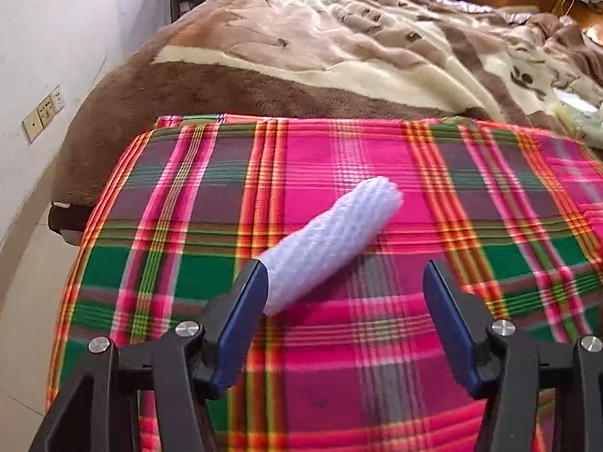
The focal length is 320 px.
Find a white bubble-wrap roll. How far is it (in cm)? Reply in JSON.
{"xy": [309, 255], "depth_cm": 16.2}
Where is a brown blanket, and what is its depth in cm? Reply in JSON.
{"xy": [292, 48], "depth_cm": 53.8}
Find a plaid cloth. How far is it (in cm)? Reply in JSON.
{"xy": [346, 399], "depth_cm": 13.5}
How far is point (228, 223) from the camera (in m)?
0.206
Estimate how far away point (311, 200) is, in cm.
23.1
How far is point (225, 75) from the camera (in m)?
0.402
